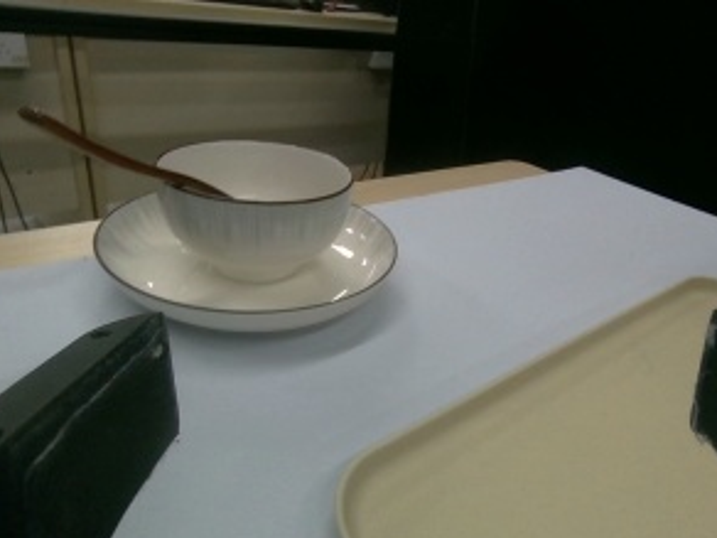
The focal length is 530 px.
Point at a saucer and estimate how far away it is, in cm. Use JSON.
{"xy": [160, 276], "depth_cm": 31.6}
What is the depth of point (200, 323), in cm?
26.4
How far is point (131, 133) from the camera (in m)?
1.369
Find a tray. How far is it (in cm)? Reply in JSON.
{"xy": [556, 487], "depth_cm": 22.5}
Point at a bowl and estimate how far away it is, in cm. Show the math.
Position in the image: (259, 232)
Edges: (163, 211), (347, 211)
Span in pixels = 347 − 163 = 184 px
Real span ≈ 10.0 cm
Depth = focal length × real span ÷ span in pixels = 530 × 10.0 ÷ 184 = 28.8 cm
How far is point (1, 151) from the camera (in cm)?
115.9
